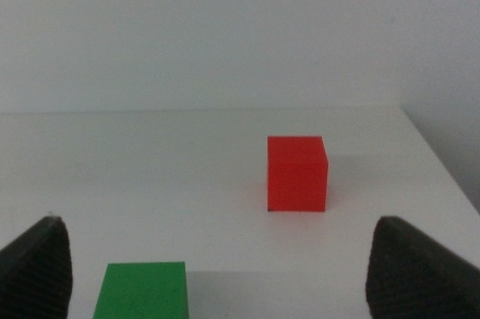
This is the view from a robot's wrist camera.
Prompt: With respect to the gripper, is the small matte red cube at (298, 161) located on the left or on the right?
Response: Right

Prompt: Is the small matte green cube at (143, 286) positioned to the left or right of the gripper in this frame?
Response: Left

Prompt: Tell me the along-axis distance from the gripper's tips to the small matte green cube at (143, 286).
Response: About 14 centimeters

Prompt: What is the forward (approach-axis) distance from the jaw tips to the small matte red cube at (298, 161)?
Response: About 28 centimeters

